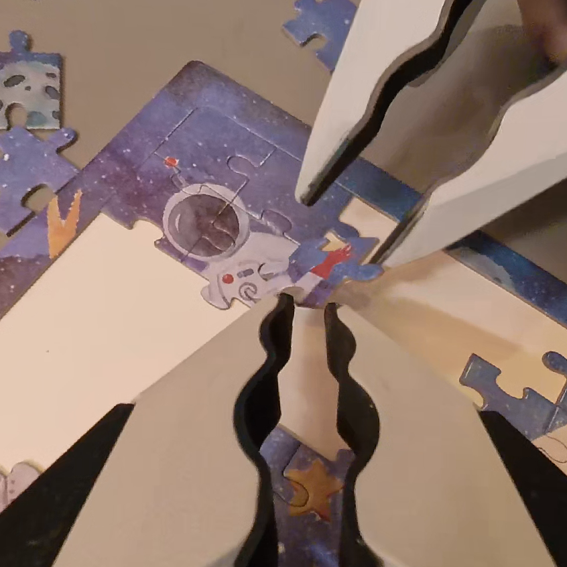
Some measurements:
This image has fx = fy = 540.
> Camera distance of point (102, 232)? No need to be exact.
7 inches.
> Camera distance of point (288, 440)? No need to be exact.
6 inches.
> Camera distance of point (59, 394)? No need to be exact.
6 inches.
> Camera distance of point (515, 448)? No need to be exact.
3 inches.
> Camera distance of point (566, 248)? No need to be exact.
8 inches.
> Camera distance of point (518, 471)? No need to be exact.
3 inches.
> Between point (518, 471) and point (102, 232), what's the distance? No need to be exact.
6 inches.
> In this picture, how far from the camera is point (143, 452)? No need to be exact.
3 inches.
